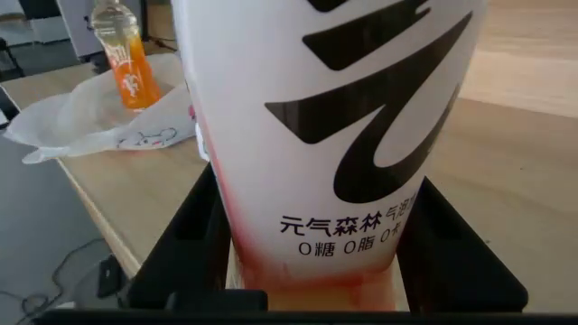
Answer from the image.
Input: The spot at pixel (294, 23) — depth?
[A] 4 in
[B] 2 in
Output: B
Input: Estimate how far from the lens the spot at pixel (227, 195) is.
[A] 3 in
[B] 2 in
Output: A
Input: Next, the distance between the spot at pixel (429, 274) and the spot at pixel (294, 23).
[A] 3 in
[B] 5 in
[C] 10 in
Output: A
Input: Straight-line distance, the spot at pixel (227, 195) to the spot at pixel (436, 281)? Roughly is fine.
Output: 2 in.
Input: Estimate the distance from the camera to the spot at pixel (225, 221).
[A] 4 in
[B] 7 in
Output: A
